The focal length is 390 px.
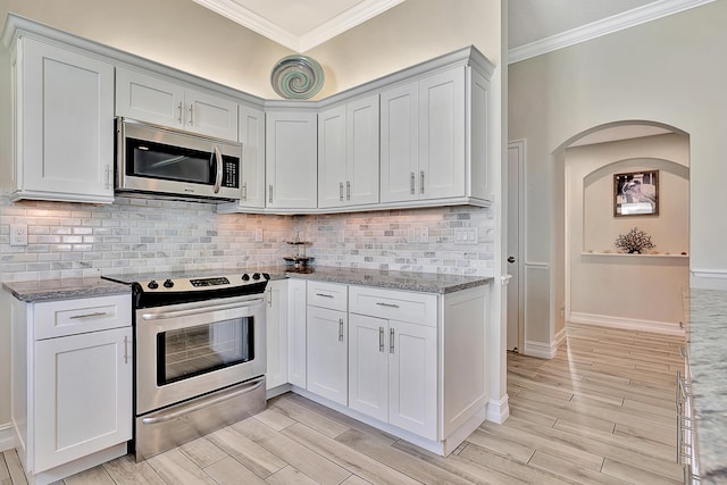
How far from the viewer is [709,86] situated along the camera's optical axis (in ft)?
9.58

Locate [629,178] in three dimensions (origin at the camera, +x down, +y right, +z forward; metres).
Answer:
(-0.89, 3.71, 5.42)

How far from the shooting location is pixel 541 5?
10.6 feet

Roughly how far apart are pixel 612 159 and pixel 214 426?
5.80 metres

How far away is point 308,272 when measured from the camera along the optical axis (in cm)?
304

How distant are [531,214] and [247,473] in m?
3.37

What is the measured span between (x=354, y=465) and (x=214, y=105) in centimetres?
252

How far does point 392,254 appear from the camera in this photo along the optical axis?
314cm

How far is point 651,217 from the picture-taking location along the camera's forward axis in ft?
17.3

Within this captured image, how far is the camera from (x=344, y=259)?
3.48 meters

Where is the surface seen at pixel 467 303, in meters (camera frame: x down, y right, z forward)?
(0.37, 0.63, 2.34)

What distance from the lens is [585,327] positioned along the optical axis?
5.17m

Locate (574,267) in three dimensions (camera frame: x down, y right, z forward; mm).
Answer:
(364, 3072, 5672)

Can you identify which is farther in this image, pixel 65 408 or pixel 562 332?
pixel 562 332

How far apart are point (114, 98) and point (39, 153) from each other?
0.52m

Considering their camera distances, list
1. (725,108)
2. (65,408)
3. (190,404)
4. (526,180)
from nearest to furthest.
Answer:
(65,408)
(190,404)
(725,108)
(526,180)

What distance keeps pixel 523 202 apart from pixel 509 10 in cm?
176

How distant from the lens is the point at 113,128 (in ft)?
7.58

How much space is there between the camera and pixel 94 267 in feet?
8.27

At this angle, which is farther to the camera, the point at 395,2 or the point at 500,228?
the point at 395,2

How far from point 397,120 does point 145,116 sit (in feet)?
5.34

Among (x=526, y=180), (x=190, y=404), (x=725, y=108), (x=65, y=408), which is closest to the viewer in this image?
(x=65, y=408)

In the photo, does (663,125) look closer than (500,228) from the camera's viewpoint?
No
